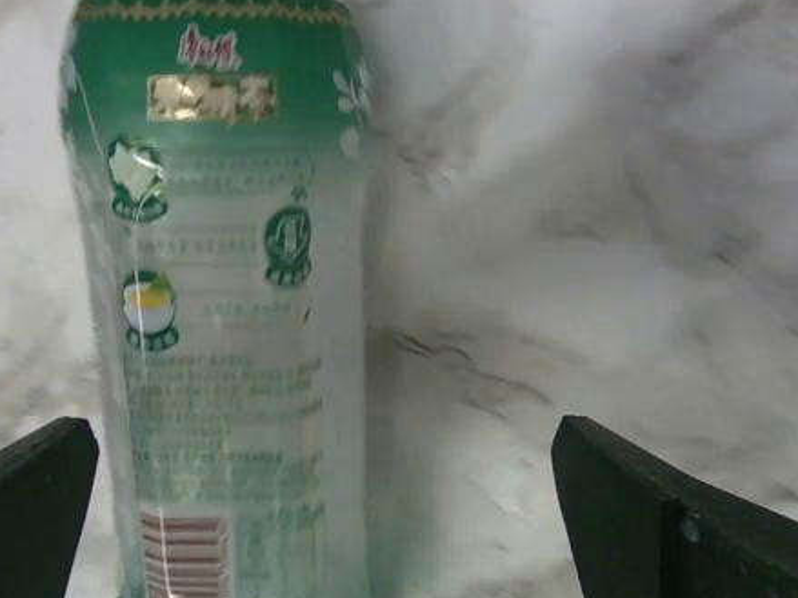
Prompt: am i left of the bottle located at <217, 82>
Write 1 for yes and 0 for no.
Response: 0

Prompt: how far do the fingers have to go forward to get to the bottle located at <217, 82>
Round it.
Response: Roughly 4 centimeters.

